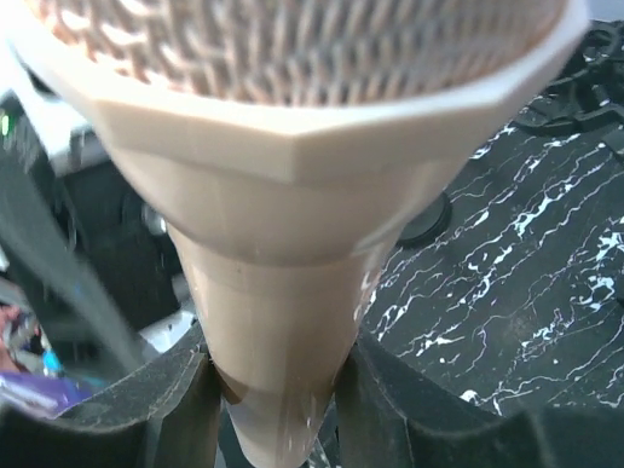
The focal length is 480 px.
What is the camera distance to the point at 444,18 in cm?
4.9

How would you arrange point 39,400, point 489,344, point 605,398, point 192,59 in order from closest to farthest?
1. point 192,59
2. point 605,398
3. point 489,344
4. point 39,400

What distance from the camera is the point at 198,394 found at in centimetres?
8.7

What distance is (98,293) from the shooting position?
0.549 ft

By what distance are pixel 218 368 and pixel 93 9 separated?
0.080 m

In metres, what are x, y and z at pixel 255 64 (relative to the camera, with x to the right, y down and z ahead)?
(-0.006, -0.017, 0.047)

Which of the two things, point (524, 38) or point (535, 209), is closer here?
point (524, 38)

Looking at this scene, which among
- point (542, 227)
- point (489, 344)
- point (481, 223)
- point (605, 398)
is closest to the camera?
point (605, 398)

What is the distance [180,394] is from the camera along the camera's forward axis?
0.257 ft

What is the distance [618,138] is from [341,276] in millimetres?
247

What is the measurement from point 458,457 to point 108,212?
0.681 ft

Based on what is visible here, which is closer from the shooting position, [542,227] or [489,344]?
[489,344]

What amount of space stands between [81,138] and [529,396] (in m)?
0.492

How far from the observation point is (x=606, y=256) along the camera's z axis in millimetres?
540

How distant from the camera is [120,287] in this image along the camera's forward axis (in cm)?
21.5

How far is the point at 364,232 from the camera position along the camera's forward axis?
6.5 centimetres

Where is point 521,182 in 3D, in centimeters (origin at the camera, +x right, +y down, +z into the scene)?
(28.6, -7.0, 66.6)

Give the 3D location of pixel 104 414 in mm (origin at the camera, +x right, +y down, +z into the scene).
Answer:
(-30, 26, 66)

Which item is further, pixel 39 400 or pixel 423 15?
pixel 39 400

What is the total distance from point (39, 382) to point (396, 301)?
795 mm

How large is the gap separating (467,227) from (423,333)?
0.540 ft

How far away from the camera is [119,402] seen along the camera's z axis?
74 mm

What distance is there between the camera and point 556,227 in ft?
1.954
